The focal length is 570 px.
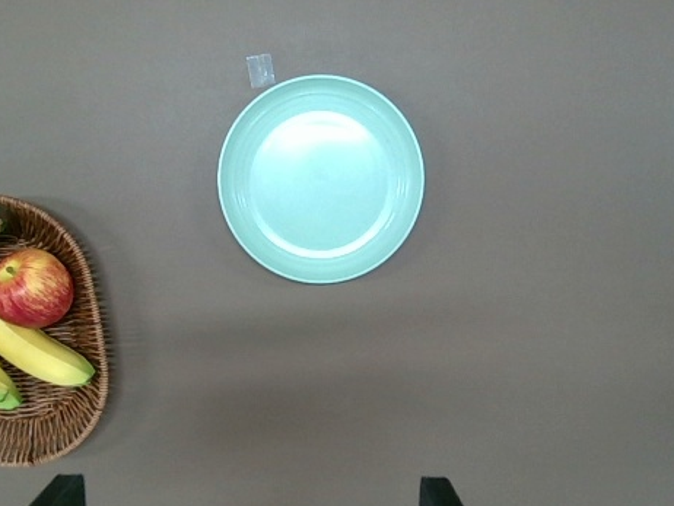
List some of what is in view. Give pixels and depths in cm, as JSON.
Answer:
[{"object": "wicker basket", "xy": [38, 429], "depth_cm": 56.8}]

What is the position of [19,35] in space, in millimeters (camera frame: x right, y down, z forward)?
(-310, -213, 534)

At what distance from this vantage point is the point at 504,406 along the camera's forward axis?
23.99 inches

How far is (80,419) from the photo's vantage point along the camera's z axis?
0.560 meters

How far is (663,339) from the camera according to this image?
2.013ft

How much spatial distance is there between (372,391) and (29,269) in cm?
36.2

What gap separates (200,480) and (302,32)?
477 millimetres

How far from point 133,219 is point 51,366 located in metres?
0.166

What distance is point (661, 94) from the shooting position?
0.586m

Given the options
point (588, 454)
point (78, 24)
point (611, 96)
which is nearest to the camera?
point (78, 24)

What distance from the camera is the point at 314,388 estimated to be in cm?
59.3

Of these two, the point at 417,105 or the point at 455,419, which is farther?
the point at 455,419

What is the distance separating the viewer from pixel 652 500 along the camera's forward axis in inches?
24.89

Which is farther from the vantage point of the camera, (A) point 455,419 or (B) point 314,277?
(A) point 455,419

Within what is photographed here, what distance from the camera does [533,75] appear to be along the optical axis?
1.886 feet

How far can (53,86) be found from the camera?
21.30 inches

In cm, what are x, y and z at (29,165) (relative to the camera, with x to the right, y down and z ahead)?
(-30.9, -8.8, 54.7)

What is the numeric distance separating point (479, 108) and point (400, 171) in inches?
3.95
